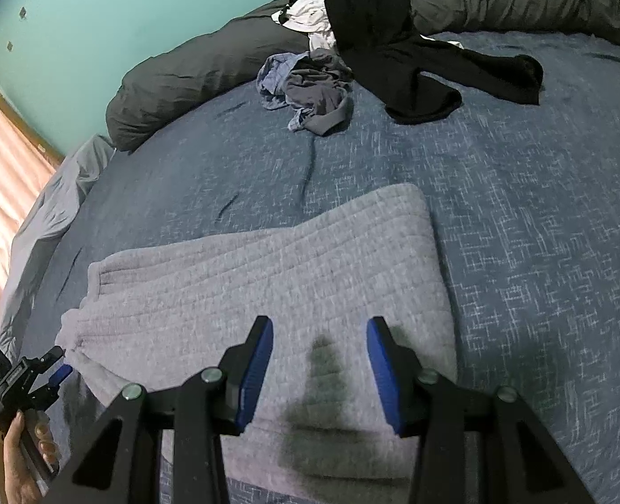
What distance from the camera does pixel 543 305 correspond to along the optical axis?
140 mm

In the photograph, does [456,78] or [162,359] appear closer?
[162,359]

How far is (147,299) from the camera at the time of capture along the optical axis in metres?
0.255

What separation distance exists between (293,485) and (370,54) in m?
0.624

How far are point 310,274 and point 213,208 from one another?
217 millimetres

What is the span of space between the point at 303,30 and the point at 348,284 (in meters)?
0.613

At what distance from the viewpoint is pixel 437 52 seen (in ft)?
1.174

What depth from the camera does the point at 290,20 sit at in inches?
19.04

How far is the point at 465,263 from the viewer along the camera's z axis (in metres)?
0.186

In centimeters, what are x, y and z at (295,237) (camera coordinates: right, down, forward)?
(-1.2, -1.1, 21.3)

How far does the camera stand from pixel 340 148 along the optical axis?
0.321 meters

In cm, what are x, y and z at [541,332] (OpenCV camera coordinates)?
(15.9, 5.6, 13.3)

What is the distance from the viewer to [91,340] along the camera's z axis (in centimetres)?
26.7

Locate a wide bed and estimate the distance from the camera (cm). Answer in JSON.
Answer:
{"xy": [544, 198], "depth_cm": 17.7}

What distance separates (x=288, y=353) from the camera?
0.560 feet

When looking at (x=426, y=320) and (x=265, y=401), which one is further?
(x=265, y=401)

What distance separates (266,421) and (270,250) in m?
0.130

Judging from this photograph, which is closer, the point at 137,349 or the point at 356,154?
the point at 137,349

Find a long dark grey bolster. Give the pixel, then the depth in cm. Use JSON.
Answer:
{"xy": [196, 77], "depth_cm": 59.0}

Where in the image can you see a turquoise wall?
(142, 6)
